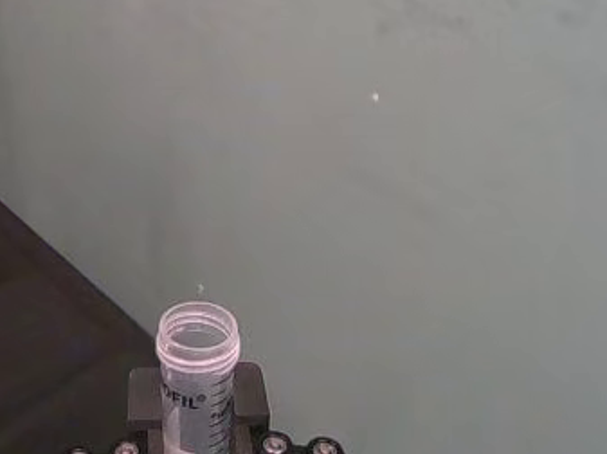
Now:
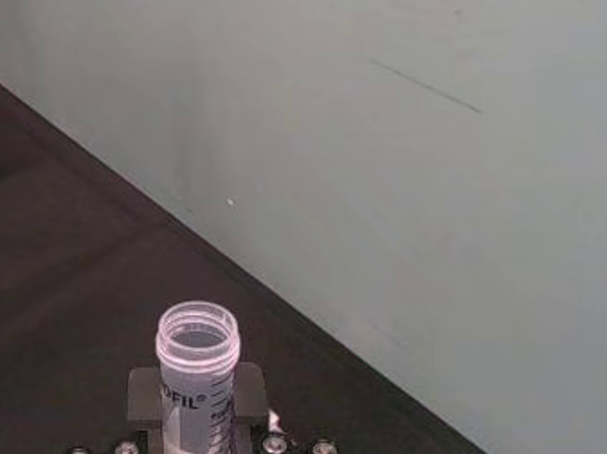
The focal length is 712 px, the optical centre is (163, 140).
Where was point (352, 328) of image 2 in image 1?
[316, 419]
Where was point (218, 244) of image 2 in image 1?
hidden
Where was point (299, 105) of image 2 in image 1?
[270, 202]
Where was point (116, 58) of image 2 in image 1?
[96, 143]
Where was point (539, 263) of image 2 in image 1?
[493, 368]
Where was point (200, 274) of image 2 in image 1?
hidden
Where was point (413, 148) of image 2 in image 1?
[376, 250]
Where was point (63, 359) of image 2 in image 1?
out of view
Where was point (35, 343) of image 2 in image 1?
out of view
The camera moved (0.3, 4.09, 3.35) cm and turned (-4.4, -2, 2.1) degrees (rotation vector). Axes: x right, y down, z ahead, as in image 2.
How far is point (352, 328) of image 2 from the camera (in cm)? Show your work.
Same point in image 1: (316, 419)
Lens distortion: small
Without the rotation = (316, 419) rotated by (4.4, 2, -2.1) degrees = (347, 354)
Disparity in y = 354 - 328 = 26 px
Pixels from centre = 354 - 140 = 214 px
Depth = (focal length * move down - pixels from centre * move ahead) / disparity = (712 * 4.09 - 214 * 3.35) / 26 = (2912.08 - 716.9) / 26 = 2195.18 / 26 = 84.4 cm
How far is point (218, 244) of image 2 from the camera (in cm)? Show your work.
Same point in image 1: hidden, so can't triangulate
Estimated depth: about 94.2 cm
